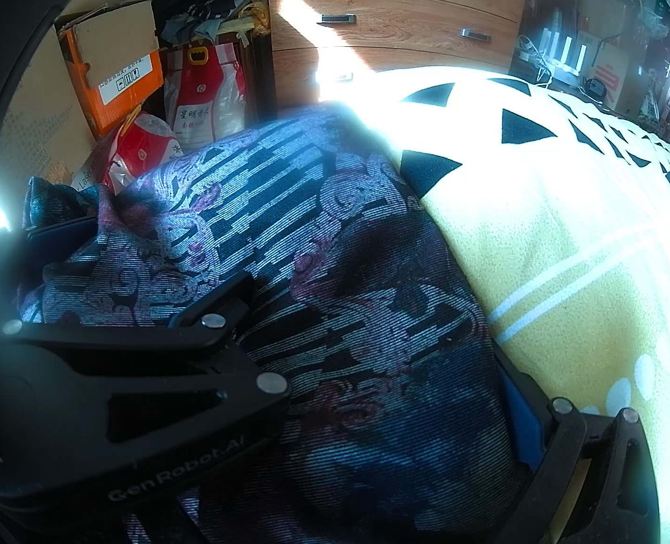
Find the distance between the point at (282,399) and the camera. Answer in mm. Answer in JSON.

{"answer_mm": 70}

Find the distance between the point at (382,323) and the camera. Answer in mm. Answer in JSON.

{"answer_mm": 105}

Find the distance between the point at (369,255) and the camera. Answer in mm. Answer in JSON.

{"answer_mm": 119}

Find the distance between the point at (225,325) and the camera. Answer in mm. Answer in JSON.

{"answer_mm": 87}

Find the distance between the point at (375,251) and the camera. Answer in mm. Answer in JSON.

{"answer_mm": 119}

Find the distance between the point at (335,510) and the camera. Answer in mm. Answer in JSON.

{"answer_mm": 64}

